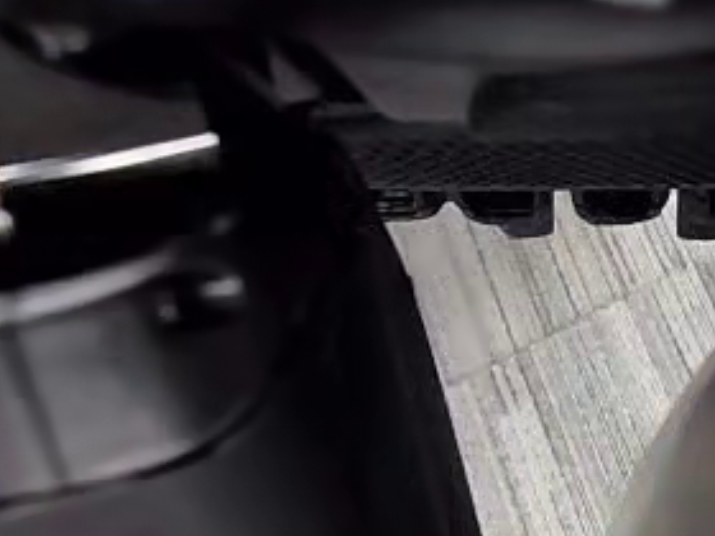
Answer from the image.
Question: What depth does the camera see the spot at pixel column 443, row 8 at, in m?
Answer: Roughly 0.050 meters.

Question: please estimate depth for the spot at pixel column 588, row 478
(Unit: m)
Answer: Roughly 0.594 meters.

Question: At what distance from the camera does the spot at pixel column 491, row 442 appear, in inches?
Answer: Roughly 25.6 inches.

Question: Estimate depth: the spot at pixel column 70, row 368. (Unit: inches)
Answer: Roughly 1.4 inches.

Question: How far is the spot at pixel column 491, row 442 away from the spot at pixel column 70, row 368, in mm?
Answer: Roughly 643 millimeters.

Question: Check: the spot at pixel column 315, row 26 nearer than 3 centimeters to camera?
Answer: No.

